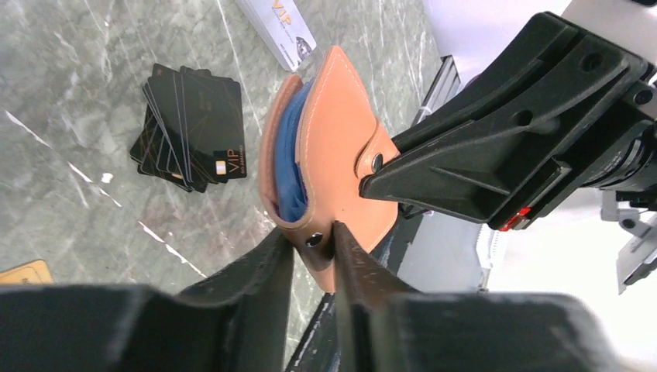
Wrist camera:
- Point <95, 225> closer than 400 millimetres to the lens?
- Yes.
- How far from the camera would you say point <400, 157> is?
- Approximately 165 millimetres.
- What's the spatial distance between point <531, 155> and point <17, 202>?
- Approximately 285 millimetres.
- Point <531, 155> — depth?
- Approximately 166 millimetres.
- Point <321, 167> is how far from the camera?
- Approximately 135 millimetres.
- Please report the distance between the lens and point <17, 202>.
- Approximately 193 millimetres.
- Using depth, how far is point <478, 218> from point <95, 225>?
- Approximately 243 millimetres.
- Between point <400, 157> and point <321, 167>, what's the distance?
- Approximately 49 millimetres.
